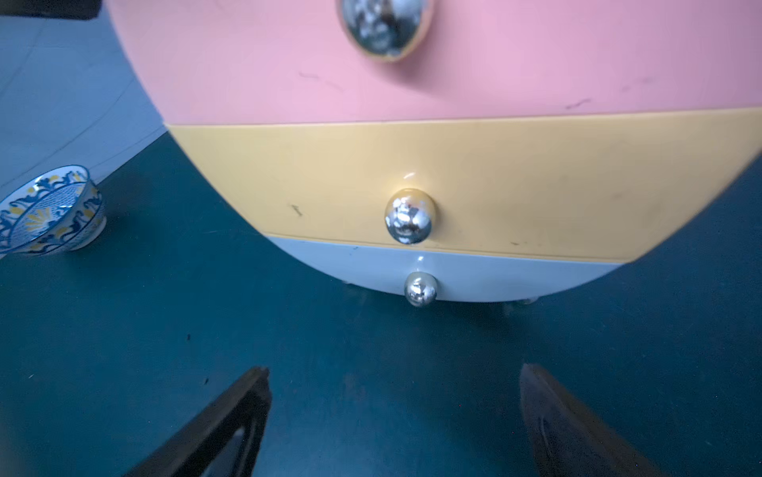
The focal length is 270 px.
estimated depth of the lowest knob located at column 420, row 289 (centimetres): 14.9
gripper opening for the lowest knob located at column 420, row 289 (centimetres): 1.8
